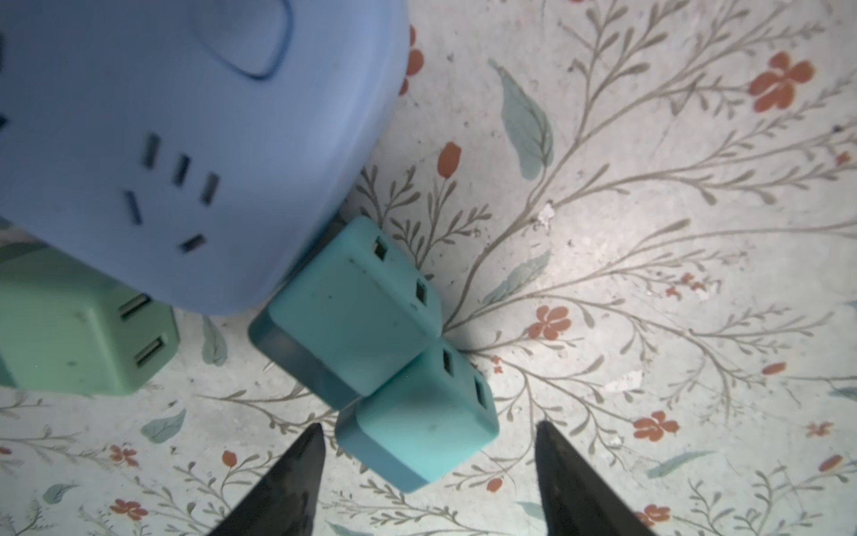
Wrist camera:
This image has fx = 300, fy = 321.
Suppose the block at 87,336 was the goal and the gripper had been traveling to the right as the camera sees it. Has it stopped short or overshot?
overshot

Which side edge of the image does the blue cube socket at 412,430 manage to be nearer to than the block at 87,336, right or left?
right

